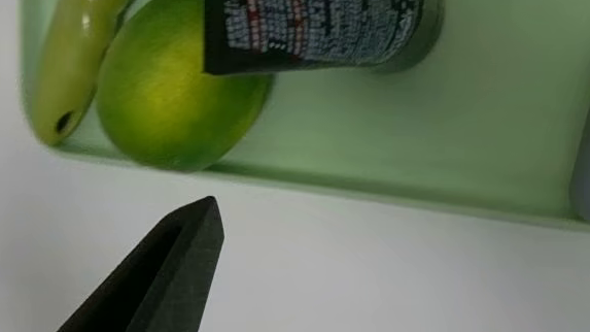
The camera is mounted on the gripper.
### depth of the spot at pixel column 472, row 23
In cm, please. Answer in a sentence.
In camera coordinates, the spot at pixel column 472, row 23 has a depth of 28.0 cm.

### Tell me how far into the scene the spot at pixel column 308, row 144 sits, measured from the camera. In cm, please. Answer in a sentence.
The z-distance from the camera to the spot at pixel column 308, row 144 is 32.2 cm.

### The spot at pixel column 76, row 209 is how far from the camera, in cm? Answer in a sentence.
From the lens, the spot at pixel column 76, row 209 is about 40.2 cm away.

